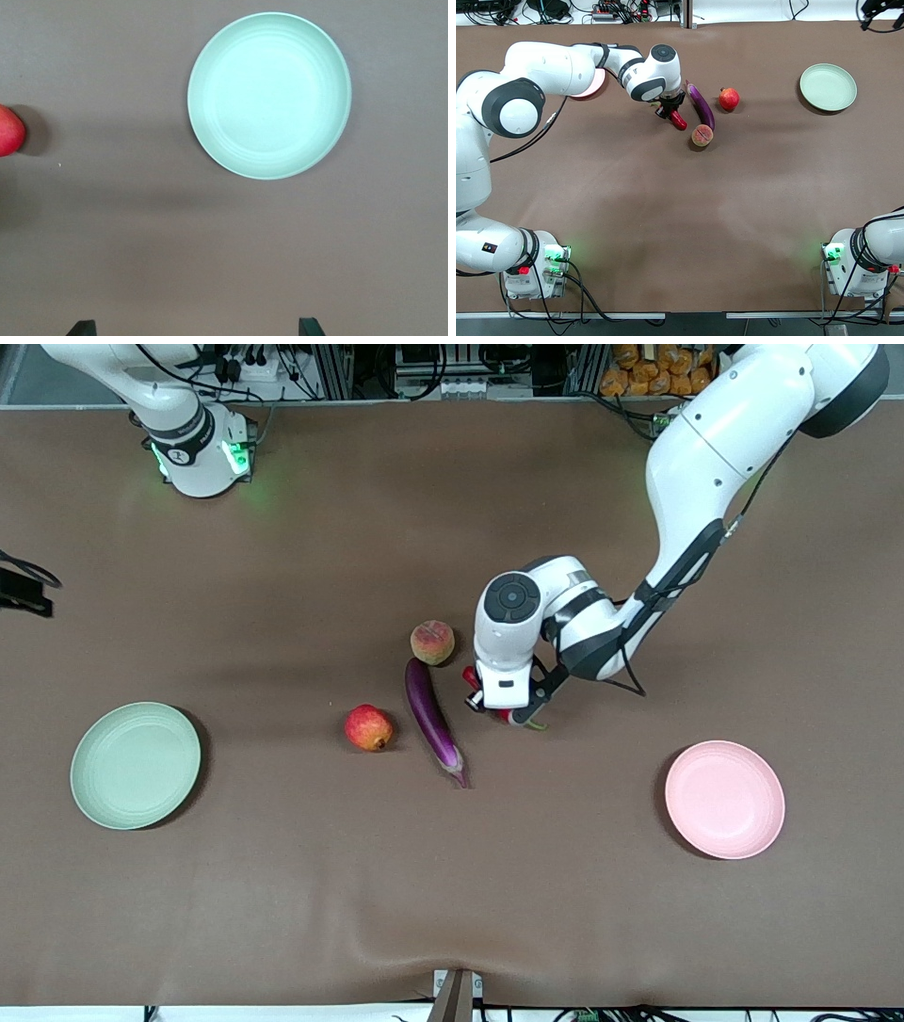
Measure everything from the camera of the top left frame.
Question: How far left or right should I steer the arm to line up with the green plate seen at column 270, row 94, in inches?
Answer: Right by 3.4 inches.

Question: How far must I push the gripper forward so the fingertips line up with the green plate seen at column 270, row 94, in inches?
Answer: About 13.8 inches.

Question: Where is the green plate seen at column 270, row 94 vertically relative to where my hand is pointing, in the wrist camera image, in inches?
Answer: Up by 6.8 inches.

